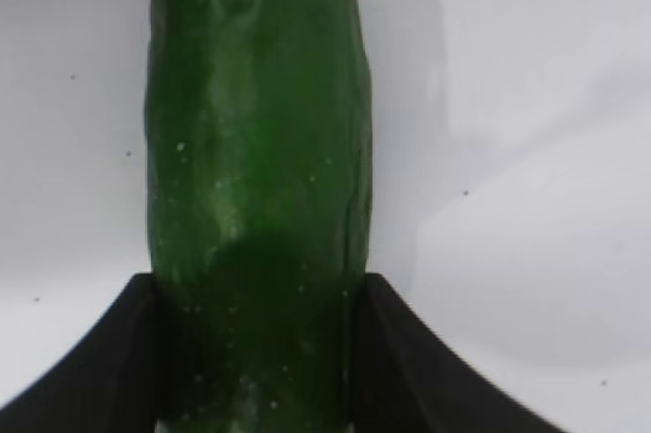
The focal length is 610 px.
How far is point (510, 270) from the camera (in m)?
0.146
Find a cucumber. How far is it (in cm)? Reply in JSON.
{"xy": [259, 135], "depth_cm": 9.6}
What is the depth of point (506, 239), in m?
0.145
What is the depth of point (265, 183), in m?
0.097
